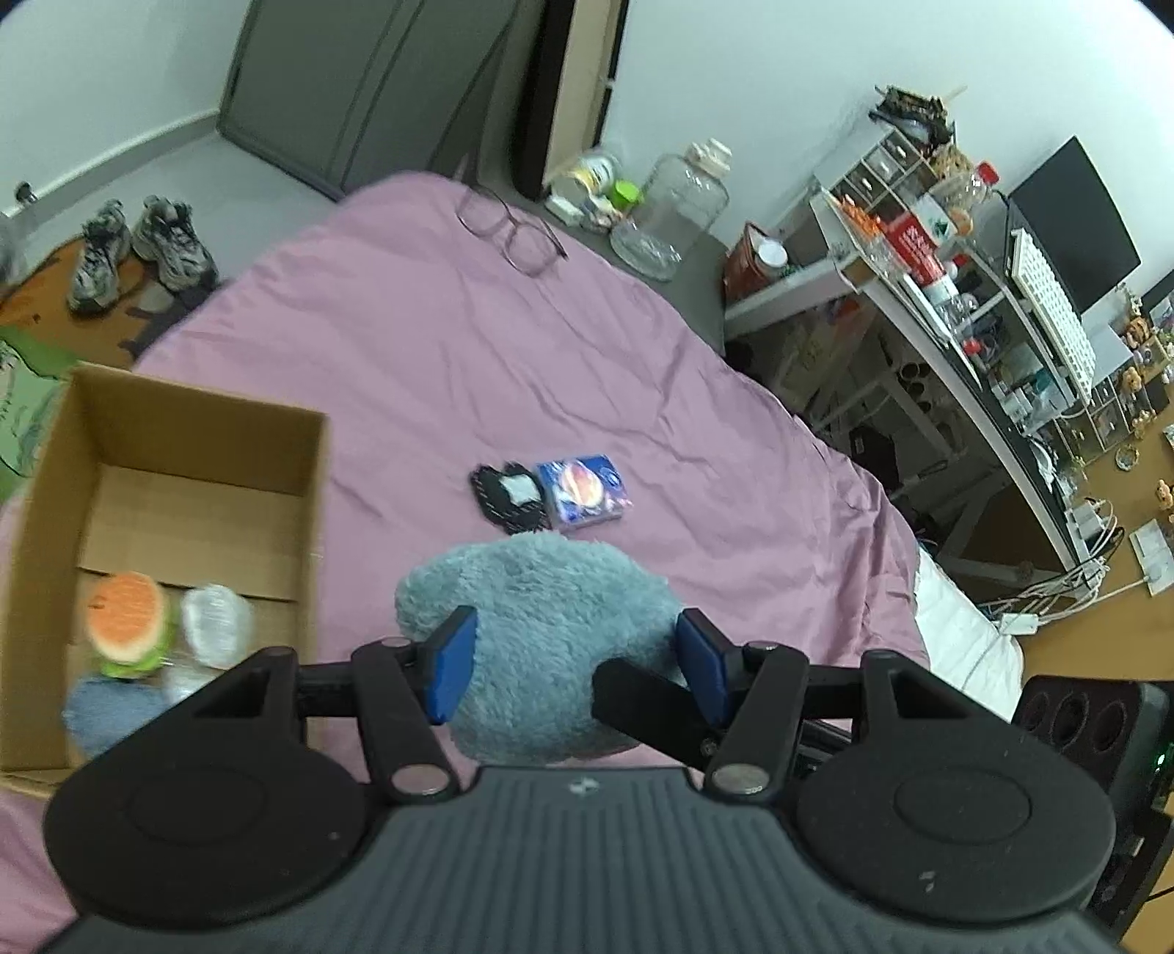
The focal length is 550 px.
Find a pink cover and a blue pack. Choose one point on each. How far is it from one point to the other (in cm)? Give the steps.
Pink cover: at (442, 362), depth ≈ 44.1 cm
Blue pack: at (585, 492), depth ≈ 43.4 cm
Difference in the image plane ≈ 16.1 cm
Depth difference = 44.1 − 43.4 = 0.7 cm
Distance = √(difference in the image plane² + depth difference²) = √(16.1² + 0.7²) = 16.1 cm
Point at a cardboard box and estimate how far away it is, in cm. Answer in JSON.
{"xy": [181, 485], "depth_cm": 27.4}
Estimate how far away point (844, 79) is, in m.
0.714
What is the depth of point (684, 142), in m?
0.921
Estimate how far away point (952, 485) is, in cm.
121.3
